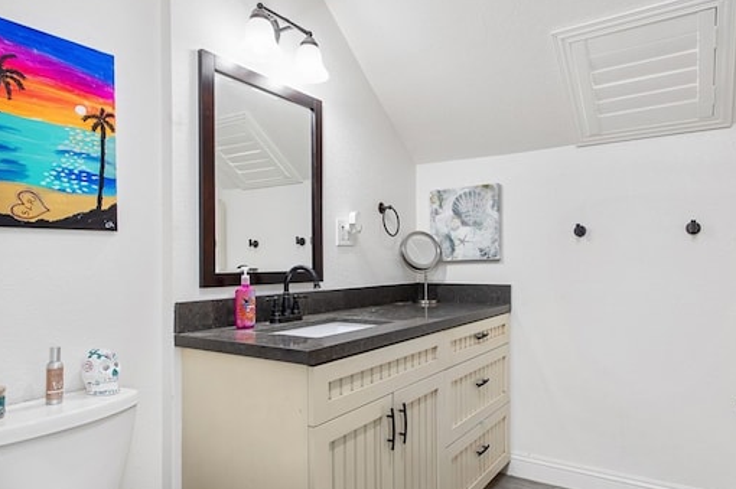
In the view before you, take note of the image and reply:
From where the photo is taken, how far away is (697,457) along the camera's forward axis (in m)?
2.04

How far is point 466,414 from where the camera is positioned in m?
2.04

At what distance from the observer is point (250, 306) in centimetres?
168

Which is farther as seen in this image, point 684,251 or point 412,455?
point 684,251

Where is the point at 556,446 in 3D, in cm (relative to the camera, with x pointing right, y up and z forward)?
(99, -106, 237)

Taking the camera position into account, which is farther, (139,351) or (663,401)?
(663,401)

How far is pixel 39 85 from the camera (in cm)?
129

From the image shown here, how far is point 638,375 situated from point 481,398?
770mm

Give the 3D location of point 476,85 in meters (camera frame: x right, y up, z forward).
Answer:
(0.54, 0.78, 2.32)

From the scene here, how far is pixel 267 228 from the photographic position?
1895mm

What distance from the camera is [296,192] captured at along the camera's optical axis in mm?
2037

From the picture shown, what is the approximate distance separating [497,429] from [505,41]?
187 centimetres

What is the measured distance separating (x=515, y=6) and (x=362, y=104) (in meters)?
0.85

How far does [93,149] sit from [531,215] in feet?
6.58

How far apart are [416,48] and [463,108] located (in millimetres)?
402

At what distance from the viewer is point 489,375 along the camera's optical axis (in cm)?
227

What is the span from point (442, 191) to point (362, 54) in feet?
2.88

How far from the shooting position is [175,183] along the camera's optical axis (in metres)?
1.56

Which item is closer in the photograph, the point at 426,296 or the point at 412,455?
the point at 412,455

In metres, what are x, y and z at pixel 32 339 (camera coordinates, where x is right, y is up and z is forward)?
(-0.89, -0.25, 1.26)

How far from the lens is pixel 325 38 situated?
2.24 m
